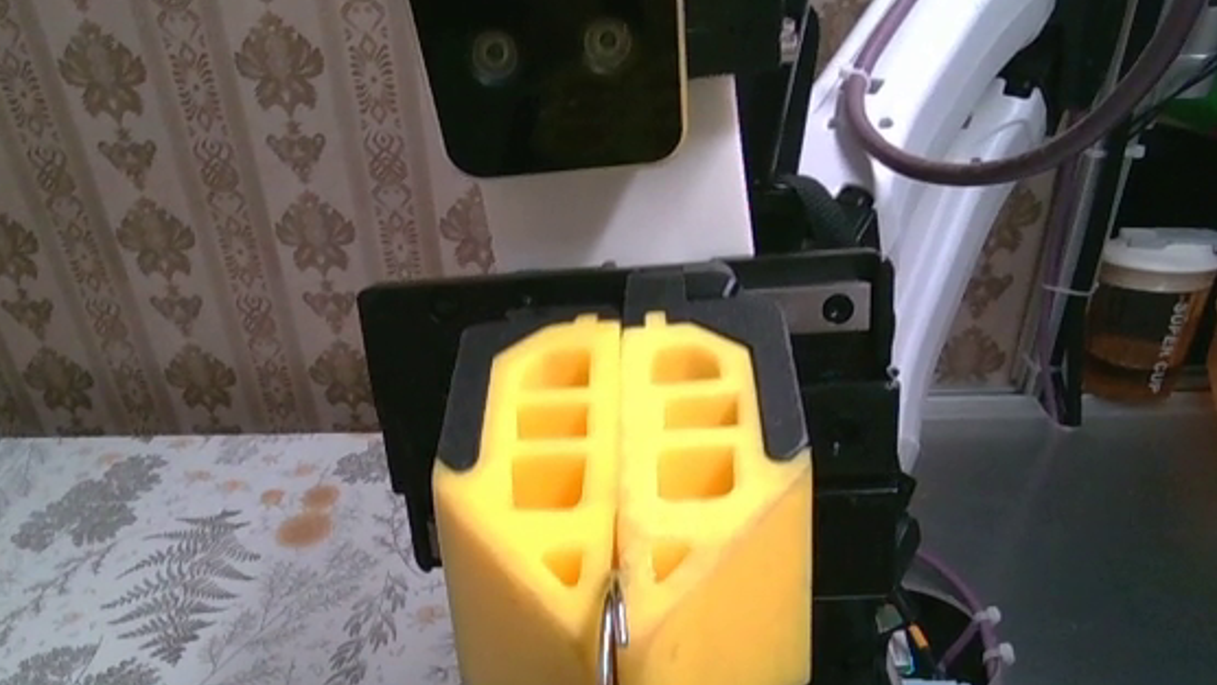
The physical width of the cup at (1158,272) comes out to 8.0 cm.
